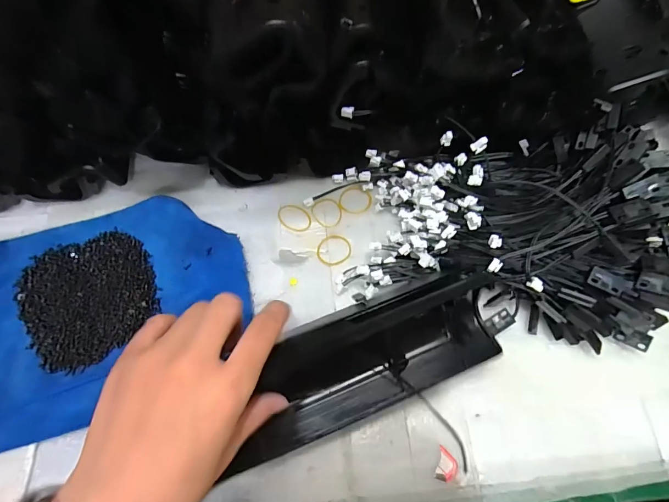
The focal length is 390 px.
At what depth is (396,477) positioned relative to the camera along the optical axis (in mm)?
271

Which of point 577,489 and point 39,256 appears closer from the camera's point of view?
point 577,489

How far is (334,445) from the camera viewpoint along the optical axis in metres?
0.281

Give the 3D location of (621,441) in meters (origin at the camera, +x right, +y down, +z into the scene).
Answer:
(0.210, 0.140, 0.283)

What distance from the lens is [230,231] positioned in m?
0.347

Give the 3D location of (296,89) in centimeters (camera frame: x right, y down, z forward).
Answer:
(-3.0, -12.7, 30.4)

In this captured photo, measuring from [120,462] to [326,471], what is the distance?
0.488 ft

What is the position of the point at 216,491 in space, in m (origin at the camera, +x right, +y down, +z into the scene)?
(-0.083, 0.168, 0.271)

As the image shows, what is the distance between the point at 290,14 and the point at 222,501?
33.4 centimetres

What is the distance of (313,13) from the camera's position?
261mm

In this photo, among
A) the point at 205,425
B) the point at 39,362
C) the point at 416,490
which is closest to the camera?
the point at 205,425

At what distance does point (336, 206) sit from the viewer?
0.365 m

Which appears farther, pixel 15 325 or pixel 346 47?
pixel 15 325

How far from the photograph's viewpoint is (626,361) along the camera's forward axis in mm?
302

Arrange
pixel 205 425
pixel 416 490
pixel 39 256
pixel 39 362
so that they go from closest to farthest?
pixel 205 425
pixel 416 490
pixel 39 362
pixel 39 256

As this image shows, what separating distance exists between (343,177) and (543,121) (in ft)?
0.581

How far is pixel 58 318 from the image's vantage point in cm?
30.6

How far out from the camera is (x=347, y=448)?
27.9 centimetres

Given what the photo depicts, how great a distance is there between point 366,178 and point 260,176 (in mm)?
98

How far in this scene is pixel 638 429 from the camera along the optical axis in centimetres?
28.6

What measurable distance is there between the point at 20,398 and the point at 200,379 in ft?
0.656

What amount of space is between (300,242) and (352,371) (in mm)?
130

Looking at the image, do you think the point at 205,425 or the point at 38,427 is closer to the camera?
the point at 205,425
